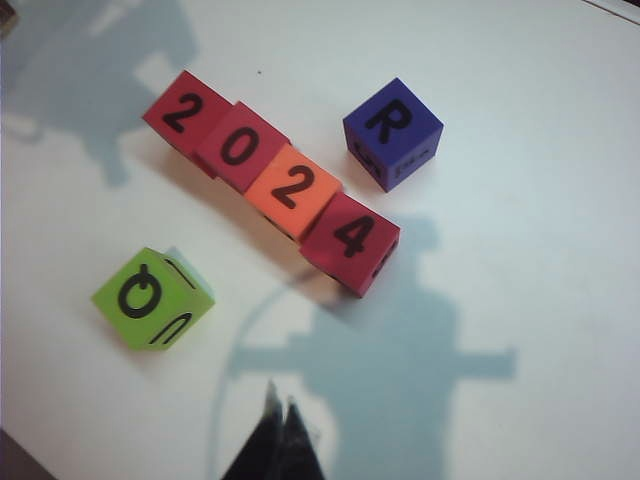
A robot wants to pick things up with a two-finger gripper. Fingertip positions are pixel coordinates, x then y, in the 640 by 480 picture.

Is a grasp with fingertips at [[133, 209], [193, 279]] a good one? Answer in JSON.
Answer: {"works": false, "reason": "finger_hits_object"}

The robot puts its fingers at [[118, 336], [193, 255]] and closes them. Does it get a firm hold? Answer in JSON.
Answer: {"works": true}

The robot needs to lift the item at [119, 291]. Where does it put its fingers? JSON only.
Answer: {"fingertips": [[140, 358], [174, 244]]}

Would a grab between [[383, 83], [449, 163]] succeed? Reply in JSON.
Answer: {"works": true}

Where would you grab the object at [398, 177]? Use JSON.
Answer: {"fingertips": [[368, 93], [419, 188]]}

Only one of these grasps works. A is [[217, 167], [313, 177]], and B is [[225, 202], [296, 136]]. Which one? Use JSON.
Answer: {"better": "B", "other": "too_narrow"}

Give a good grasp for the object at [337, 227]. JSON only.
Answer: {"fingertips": [[245, 219], [308, 147]]}

